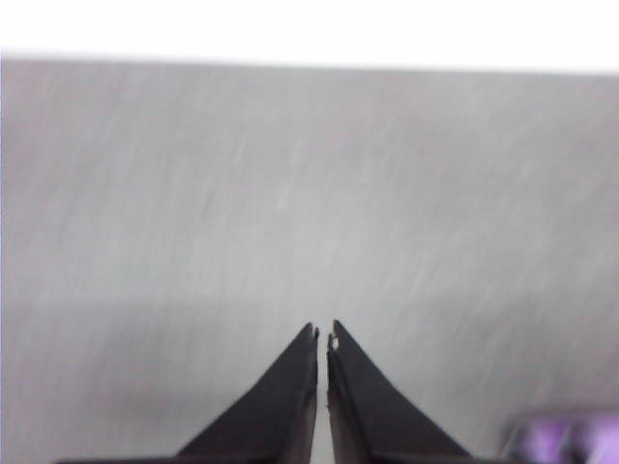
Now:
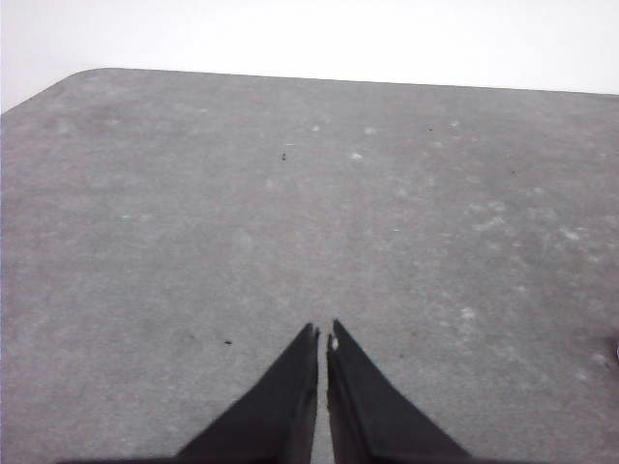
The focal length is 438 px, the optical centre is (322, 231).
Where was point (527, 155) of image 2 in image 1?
[457, 176]
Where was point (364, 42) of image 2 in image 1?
[292, 14]
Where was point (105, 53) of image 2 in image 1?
out of view
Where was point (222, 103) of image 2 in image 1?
[136, 109]
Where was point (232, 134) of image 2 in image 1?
[152, 168]
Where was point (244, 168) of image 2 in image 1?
[168, 227]
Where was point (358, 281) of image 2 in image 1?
hidden
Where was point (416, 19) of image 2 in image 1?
out of view
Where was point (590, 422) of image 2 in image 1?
out of view
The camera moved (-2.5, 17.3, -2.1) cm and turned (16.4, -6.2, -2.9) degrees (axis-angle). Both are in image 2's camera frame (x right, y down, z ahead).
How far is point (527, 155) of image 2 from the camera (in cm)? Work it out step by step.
Same point in image 1: (457, 176)
Lens distortion: small
Corrected for the turn = (457, 176) rotated by (-16.4, 6.2, 2.9) degrees = (512, 311)
Shift in y = 311 - 155 = 156 px
Pixels from centre = 311 - 231 = 80 px
Depth = (focal length × move down - pixels from centre × move ahead) / shift = (438 × 17.3 - 80 × (-2.1)) / 156 = (7577.4 - (-168)) / 156 = 7745.4 / 156 = 49.6 cm
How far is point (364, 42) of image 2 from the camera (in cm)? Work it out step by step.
Same point in image 1: (292, 14)
Lens distortion: small
Corrected for the turn = (292, 14) rotated by (-16.4, 6.2, 2.9) degrees = (347, 154)
Shift in y = 154 - 42 = 112 px
Pixels from centre = 154 - 231 = -77 px
Depth = (focal length × move down - pixels from centre × move ahead) / shift = (438 × 17.3 - (-77) × (-2.1)) / 112 = (7577.4 - 161.7) / 112 = 7415.7 / 112 = 66.2 cm
